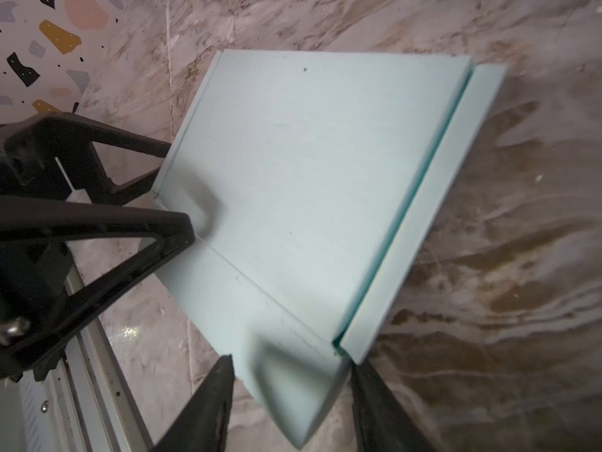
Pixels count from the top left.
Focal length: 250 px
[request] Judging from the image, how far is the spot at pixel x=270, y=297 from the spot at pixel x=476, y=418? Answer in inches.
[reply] 3.4 in
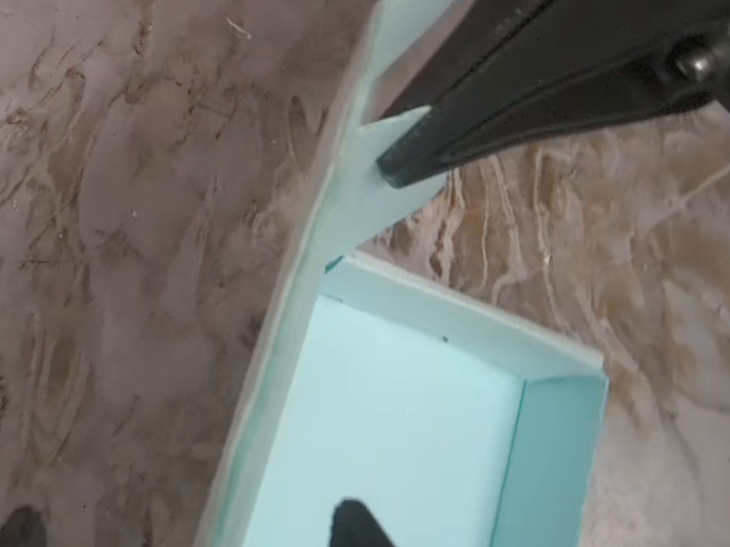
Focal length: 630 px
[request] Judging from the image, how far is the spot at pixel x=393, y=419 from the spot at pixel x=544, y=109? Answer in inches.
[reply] 5.7 in
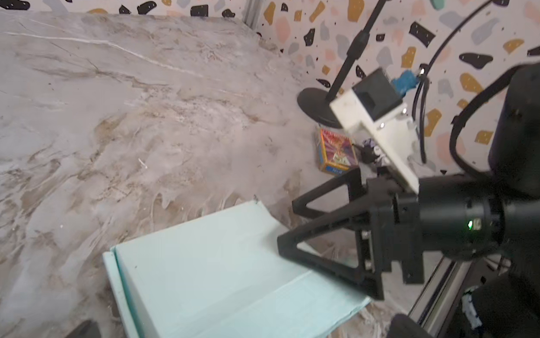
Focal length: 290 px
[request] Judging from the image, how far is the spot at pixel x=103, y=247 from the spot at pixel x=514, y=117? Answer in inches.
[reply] 12.7 in
